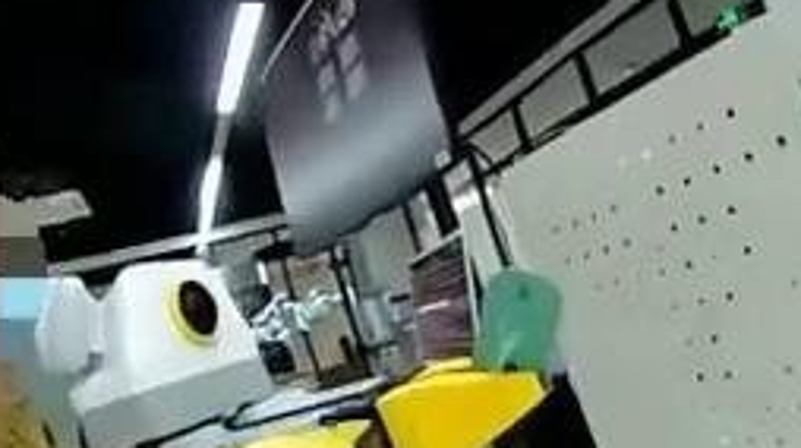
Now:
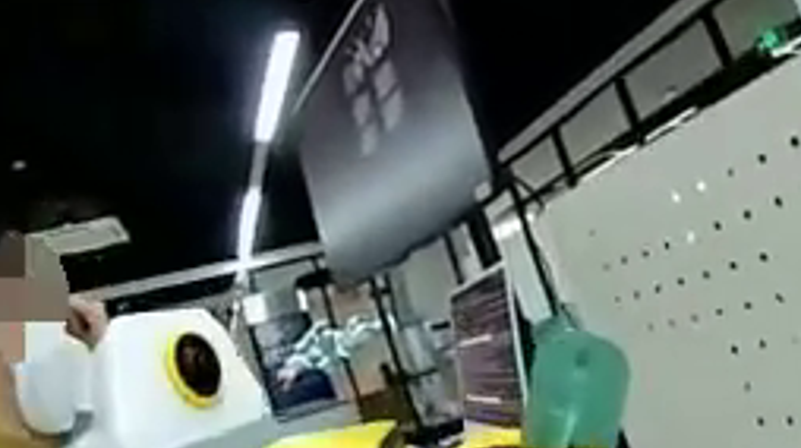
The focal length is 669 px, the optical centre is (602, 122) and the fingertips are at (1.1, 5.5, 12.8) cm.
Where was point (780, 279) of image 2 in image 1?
[717, 241]
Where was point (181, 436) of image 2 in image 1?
[184, 369]
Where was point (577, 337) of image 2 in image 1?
[520, 275]
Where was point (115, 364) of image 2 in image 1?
[126, 309]
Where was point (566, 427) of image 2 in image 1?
[507, 348]
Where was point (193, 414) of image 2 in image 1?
[194, 351]
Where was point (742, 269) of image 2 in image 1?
[682, 231]
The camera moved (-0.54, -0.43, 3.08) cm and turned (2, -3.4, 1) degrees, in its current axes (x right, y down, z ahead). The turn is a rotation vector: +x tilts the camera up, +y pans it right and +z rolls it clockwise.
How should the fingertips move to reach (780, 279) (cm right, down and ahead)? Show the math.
Same point in image 1: (717, 241)
Lens distortion: too large to triangulate
Depth by eye: about 36.0 cm
Right of the camera: about 10.0 cm
Down from the camera: about 8.8 cm
From the fingertips = (right, down, depth) - fingertips = (10.0, 8.8, 36.0) - (1.1, 5.5, 12.8) = (8.9, 3.3, 23.2) cm
Between the fingers? no
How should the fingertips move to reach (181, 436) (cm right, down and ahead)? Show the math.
Same point in image 1: (184, 369)
Lens distortion: too large to triangulate
Depth by eye: about 15.9 cm
Right of the camera: about -13.0 cm
Down from the camera: about 9.7 cm
From the fingertips = (right, down, depth) - fingertips = (-13.0, 9.7, 15.9) - (1.1, 5.5, 12.8) = (-14.1, 4.2, 3.1) cm
Between the fingers? no
